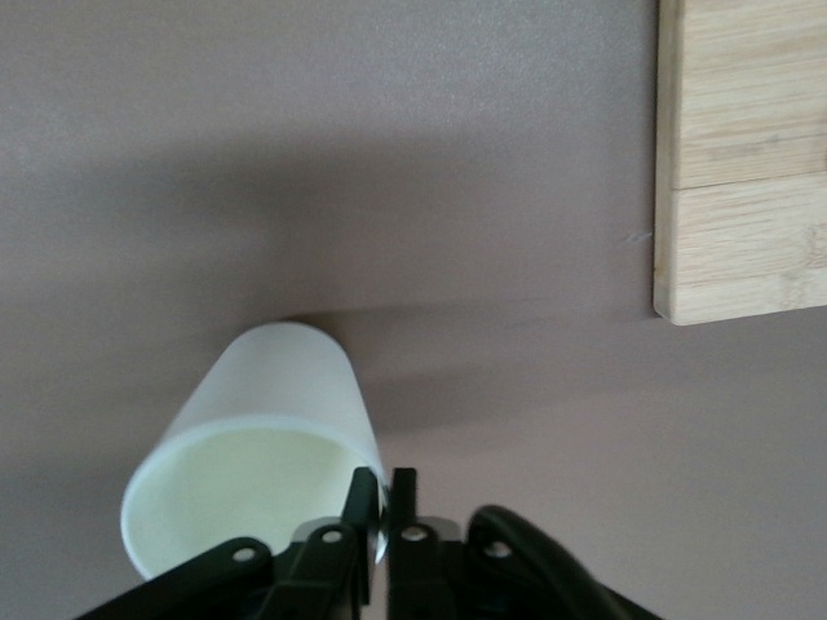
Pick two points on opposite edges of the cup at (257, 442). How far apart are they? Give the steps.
True size ≈ 7.2 cm
Edges: (127, 486), (365, 407)
Size in pixels = sqrt((365 - 127)^2 + (486 - 407)^2) = 251 px
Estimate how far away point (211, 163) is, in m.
0.181
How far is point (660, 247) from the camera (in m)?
0.194
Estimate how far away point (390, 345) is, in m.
0.209
